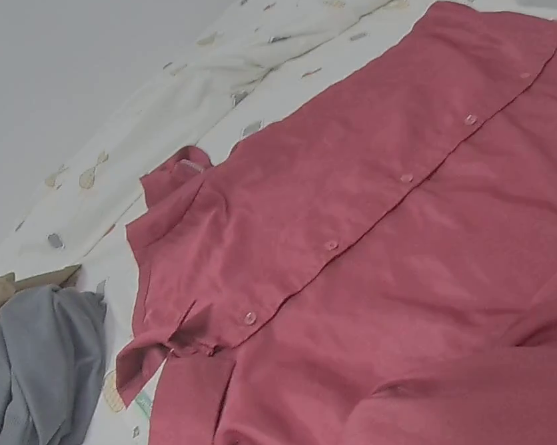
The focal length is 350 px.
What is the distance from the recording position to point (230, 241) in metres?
0.373

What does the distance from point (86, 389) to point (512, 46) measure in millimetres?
641

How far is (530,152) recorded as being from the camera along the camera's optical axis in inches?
9.88

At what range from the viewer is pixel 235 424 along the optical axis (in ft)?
0.629

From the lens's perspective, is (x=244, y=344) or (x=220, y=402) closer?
(x=220, y=402)

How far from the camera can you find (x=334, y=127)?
0.422m

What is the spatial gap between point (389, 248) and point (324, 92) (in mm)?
305

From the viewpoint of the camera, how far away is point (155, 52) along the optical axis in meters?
1.074

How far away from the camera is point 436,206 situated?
265 mm

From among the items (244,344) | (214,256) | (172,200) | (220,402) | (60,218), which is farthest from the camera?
(60,218)

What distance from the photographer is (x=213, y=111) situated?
0.665 meters

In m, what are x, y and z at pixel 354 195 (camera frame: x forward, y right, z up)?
(0.320, 0.069, 0.026)

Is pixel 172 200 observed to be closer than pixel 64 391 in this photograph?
No

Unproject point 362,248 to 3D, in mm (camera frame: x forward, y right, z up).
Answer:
(275, 67, -19)

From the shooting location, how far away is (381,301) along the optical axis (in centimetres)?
23.1

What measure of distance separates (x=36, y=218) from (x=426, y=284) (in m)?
0.802

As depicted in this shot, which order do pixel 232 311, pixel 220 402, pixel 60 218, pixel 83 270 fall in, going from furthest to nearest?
1. pixel 60 218
2. pixel 83 270
3. pixel 232 311
4. pixel 220 402

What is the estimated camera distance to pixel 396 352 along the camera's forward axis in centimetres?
19.7

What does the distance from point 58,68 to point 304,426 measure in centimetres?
114.6

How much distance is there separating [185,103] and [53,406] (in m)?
0.546

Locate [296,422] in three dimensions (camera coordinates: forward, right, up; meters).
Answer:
(0.182, 0.008, -0.117)

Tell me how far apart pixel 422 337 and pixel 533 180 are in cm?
15.8
